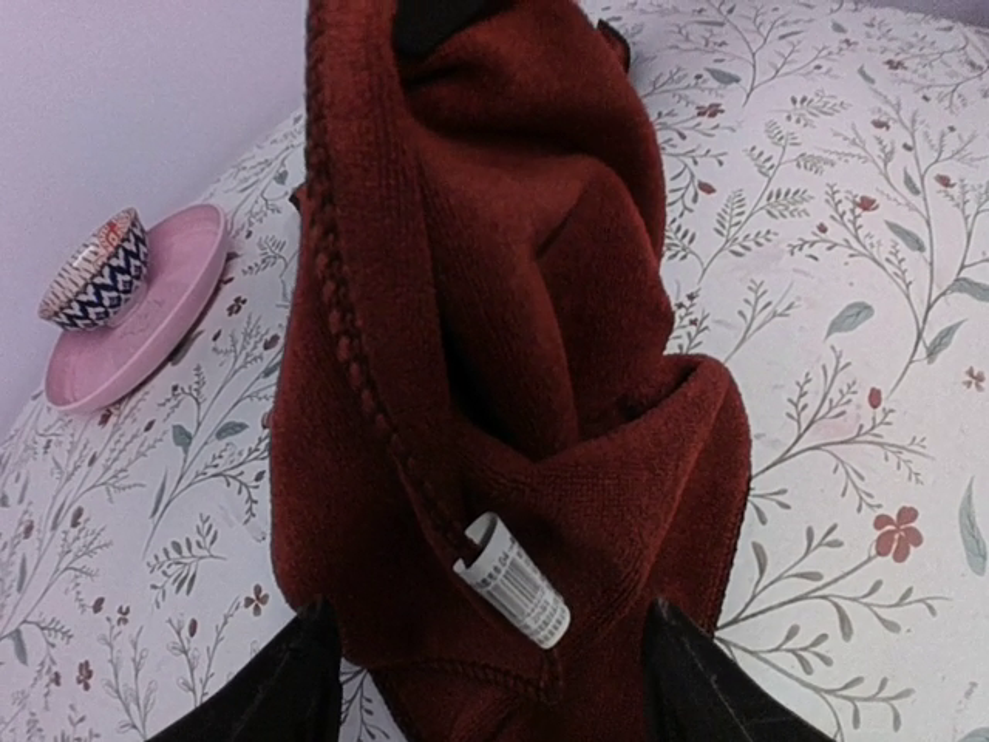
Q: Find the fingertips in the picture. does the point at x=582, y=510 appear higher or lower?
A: higher
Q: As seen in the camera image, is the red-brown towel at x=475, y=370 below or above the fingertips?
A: above
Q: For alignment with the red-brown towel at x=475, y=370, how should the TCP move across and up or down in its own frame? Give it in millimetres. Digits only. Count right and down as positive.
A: -3, -39
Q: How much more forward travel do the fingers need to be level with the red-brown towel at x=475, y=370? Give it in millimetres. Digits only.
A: 35
